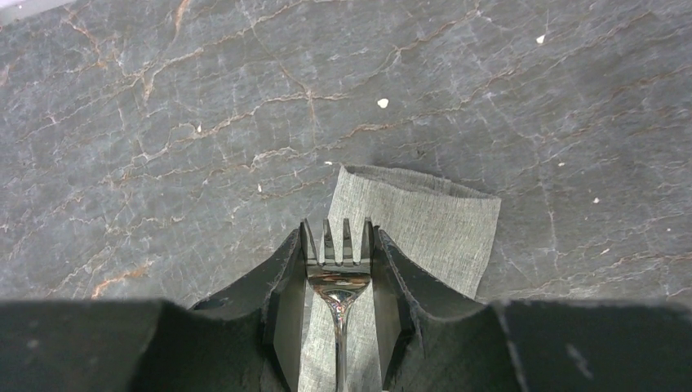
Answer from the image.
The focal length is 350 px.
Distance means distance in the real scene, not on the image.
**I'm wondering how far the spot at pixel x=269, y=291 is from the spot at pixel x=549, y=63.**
20.5 cm.

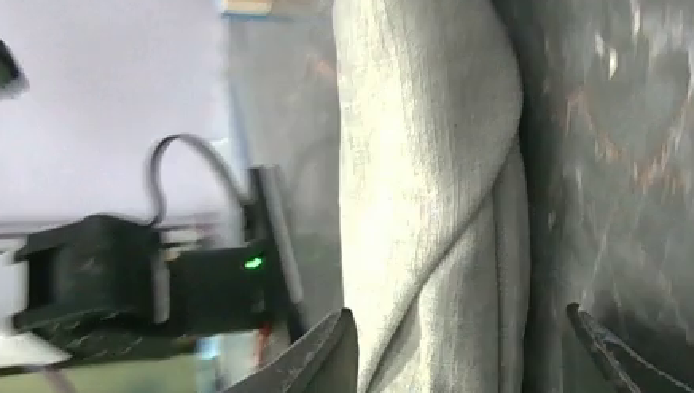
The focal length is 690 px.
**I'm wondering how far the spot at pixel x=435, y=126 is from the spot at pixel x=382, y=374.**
6.8 cm.

